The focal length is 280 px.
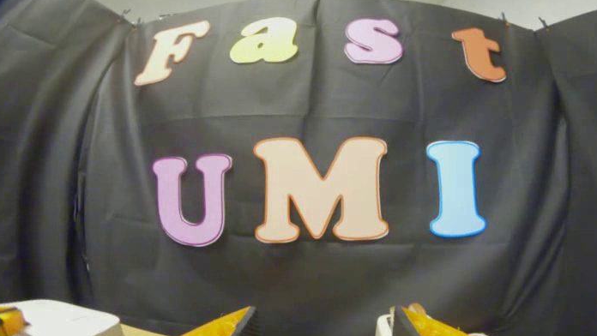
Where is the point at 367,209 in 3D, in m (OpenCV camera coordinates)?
(0.186, 0.126, 0.720)

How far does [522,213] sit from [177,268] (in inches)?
41.43

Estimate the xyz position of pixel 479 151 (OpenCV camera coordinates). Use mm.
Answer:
(549, -75, 716)

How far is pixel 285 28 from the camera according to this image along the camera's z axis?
92.9 cm

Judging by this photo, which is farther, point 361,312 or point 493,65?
point 493,65

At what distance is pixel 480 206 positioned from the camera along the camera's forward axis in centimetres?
66.1

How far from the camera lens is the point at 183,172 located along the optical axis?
0.790 meters

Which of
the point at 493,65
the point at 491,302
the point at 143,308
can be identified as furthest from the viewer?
the point at 493,65

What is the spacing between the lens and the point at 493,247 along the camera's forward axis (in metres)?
0.604

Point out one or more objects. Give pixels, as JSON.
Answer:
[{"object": "rice cooker", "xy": [59, 333]}]

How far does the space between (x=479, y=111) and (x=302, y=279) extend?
0.827 metres

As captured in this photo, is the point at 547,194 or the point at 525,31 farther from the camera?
the point at 525,31

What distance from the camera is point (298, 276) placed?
70.1cm

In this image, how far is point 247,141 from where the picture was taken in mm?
794

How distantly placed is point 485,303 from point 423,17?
1.247m

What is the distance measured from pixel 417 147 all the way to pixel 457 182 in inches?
6.63

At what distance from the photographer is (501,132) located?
72.0cm

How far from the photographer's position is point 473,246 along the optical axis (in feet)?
2.056
